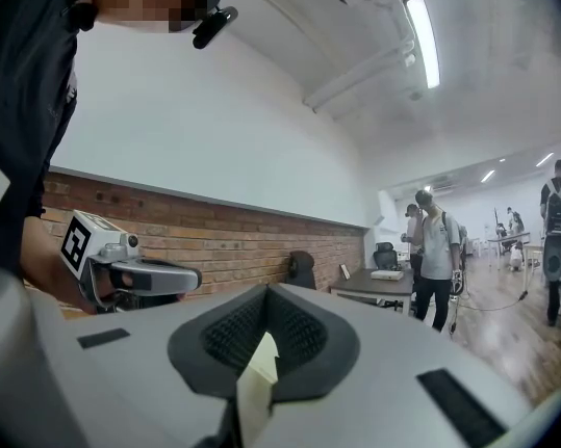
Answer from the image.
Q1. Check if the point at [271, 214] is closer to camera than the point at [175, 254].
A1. nope

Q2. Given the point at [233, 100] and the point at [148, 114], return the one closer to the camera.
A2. the point at [148, 114]

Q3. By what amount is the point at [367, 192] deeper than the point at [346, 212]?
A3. around 82.1 centimeters

